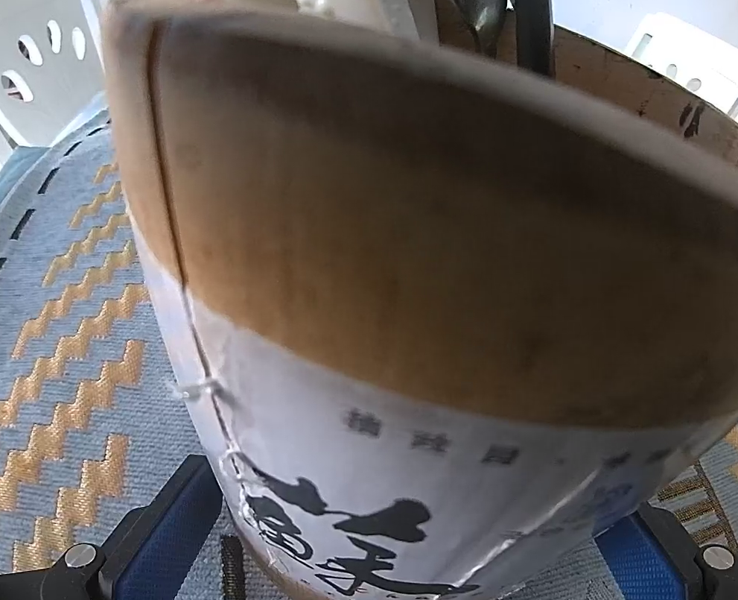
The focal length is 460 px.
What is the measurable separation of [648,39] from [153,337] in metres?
0.978

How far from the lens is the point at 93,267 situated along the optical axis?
187 millimetres

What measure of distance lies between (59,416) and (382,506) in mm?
144

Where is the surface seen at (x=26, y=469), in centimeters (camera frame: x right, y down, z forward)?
(-12.3, 5.6, 11.9)

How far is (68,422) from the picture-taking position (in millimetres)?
134

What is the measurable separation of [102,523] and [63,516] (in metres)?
0.016

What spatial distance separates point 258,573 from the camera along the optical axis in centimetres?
11.3

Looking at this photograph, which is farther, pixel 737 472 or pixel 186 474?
pixel 737 472

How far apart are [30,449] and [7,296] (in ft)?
0.284

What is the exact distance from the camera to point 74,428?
0.439 ft

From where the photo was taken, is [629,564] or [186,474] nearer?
[629,564]

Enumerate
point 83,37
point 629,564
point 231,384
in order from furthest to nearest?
point 83,37 > point 629,564 > point 231,384

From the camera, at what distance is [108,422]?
0.453 feet

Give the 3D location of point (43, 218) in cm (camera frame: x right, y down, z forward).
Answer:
(-18.5, -4.9, 20.8)

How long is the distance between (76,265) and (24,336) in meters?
0.045

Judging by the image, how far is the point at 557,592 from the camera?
4.48 inches

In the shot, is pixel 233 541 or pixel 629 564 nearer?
pixel 629 564

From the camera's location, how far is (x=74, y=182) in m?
0.232

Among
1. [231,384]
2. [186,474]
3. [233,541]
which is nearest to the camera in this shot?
[231,384]

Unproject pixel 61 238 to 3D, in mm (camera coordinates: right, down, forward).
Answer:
(-161, -34, 198)

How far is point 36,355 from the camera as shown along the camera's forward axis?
5.95 inches

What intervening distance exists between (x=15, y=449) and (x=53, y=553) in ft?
0.146

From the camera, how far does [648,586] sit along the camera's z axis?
0.065 meters
